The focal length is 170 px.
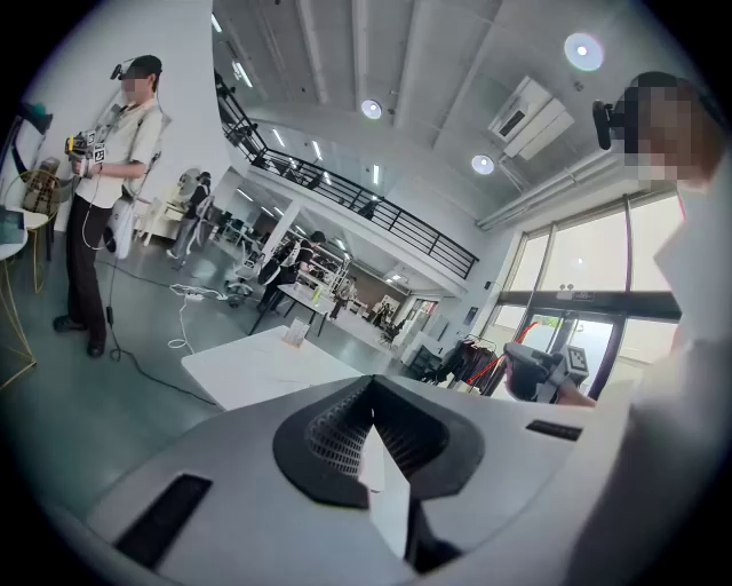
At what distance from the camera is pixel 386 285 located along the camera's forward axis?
6175 millimetres

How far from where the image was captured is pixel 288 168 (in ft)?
15.440

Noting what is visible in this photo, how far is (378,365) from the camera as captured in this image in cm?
350.9

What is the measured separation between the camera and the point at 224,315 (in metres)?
1.925

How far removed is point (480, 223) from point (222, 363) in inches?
238.52

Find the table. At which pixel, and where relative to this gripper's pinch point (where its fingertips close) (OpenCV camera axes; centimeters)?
(257, 364), offset (-43.4, 22.8, 46.4)

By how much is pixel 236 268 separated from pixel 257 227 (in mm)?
4336

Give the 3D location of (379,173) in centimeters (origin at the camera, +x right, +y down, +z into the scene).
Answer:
(37.1, -409.7, 530.3)

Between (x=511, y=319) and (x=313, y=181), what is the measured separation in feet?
21.294

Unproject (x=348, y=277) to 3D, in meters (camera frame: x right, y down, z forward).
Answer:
(-0.708, -0.501, 6.042)

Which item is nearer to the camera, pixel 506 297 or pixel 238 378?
pixel 238 378

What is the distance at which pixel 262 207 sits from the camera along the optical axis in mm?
5691

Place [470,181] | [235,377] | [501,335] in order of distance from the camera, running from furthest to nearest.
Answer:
[470,181]
[501,335]
[235,377]

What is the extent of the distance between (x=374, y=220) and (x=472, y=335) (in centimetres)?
388.2

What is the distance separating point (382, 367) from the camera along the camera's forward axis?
3.510m

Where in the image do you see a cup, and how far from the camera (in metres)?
(295, 333), 0.890 metres

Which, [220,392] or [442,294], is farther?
[442,294]

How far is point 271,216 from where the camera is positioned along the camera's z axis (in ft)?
18.898

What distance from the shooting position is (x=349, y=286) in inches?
228.91
